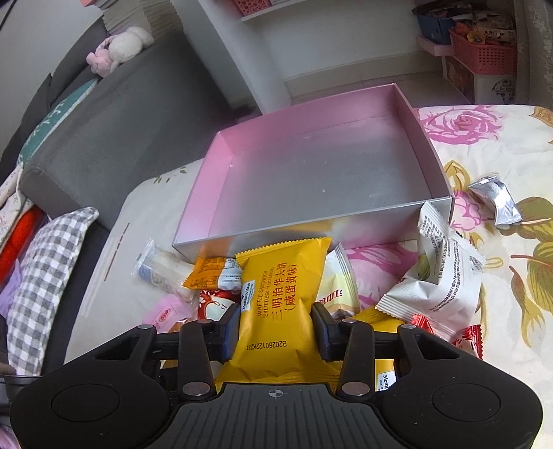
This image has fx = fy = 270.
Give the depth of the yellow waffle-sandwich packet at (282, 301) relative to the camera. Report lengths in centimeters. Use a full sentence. The depth of the yellow waffle-sandwich packet at (282, 301) is 15.4 centimeters.
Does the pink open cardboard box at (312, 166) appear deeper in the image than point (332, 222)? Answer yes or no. Yes
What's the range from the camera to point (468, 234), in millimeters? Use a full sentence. Measured from the camera, point (468, 234) is 186 millimeters away.
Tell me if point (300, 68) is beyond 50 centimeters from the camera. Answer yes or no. Yes
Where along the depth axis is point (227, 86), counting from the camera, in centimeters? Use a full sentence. The camera is separated from point (227, 86) by 106.6 centimeters.
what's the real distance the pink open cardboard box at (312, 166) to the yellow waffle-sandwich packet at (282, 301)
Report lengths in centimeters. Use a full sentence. The pink open cardboard box at (312, 166) and the yellow waffle-sandwich packet at (282, 301) are 19.3 centimeters apart.
